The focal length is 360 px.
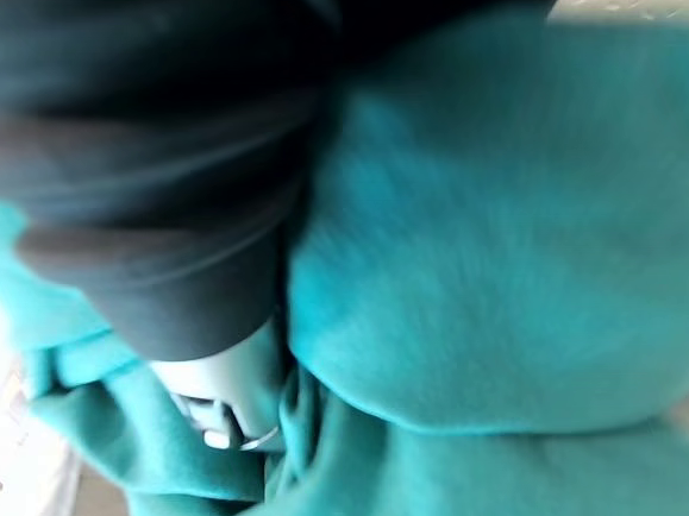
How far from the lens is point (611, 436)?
0.086 m

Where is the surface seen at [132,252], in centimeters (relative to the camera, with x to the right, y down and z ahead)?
(-4.1, -0.1, 6.9)

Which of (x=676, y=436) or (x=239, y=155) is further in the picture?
(x=676, y=436)

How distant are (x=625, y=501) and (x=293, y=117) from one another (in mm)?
107

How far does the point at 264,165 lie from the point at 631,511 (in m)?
0.107

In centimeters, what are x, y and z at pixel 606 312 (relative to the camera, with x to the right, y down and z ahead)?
(5.6, 1.2, 7.8)

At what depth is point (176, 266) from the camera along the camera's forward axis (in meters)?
0.072

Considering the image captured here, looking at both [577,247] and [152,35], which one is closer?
[152,35]

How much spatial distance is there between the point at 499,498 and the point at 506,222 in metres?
0.059

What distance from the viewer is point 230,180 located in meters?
0.068

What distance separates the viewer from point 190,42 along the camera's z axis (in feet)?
0.166

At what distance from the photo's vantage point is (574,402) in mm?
82

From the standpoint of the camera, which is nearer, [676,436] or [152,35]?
[152,35]

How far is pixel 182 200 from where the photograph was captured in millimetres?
66

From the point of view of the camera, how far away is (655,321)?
0.080 meters

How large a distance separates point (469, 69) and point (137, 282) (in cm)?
7.9

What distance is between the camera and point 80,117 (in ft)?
0.173

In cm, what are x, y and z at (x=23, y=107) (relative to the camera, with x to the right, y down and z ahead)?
(-4.6, -2.2, 5.1)

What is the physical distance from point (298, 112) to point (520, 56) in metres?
0.045

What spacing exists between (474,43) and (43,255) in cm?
9.2

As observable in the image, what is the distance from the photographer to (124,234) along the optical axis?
6.8 cm
